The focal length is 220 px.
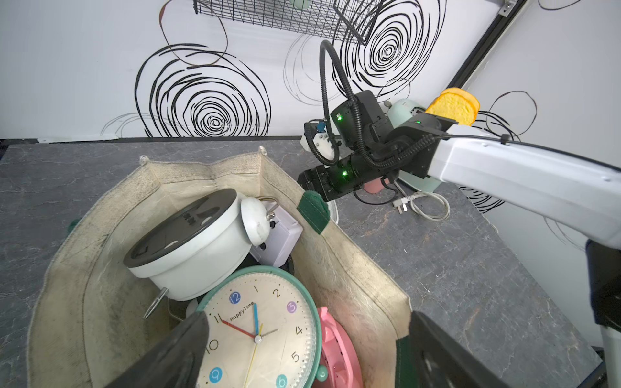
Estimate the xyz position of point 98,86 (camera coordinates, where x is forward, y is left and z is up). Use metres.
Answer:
(0.455, 0.441, 0.217)

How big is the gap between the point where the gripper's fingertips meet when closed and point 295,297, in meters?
0.14

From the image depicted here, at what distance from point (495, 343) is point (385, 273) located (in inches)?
16.82

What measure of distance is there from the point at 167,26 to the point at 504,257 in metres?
0.94

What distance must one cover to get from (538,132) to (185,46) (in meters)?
0.89

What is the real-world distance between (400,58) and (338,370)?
0.71 meters

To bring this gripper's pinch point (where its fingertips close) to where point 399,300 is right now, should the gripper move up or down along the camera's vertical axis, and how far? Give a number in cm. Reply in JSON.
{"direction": "down", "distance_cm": 4.2}

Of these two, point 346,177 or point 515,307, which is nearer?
point 346,177

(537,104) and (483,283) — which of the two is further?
(537,104)

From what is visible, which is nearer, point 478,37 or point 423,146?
point 423,146

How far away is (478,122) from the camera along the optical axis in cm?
70.4

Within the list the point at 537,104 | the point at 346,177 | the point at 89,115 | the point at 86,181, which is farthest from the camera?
the point at 537,104

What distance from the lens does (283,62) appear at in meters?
0.54

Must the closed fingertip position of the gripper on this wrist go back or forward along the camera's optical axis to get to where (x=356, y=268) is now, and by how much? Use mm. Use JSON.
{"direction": "forward", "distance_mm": 123}

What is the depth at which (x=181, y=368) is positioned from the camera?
0.254ft

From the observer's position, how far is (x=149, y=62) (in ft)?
1.50

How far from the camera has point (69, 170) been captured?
0.43m

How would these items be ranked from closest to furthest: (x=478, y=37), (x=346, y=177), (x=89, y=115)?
1. (x=346, y=177)
2. (x=89, y=115)
3. (x=478, y=37)

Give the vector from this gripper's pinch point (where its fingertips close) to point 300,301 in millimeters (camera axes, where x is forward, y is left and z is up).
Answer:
(133, 8, -54)

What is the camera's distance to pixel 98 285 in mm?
184

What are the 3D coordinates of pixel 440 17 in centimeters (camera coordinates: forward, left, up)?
(57.0, -34.8, 44.1)

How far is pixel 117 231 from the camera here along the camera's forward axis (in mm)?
204

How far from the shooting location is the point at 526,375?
41.1 centimetres

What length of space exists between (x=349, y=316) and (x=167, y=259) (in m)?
0.19

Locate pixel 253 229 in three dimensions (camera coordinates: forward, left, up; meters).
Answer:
(0.211, 0.054, -0.030)

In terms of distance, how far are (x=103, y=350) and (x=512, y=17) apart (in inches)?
39.77

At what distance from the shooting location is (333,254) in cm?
23.7
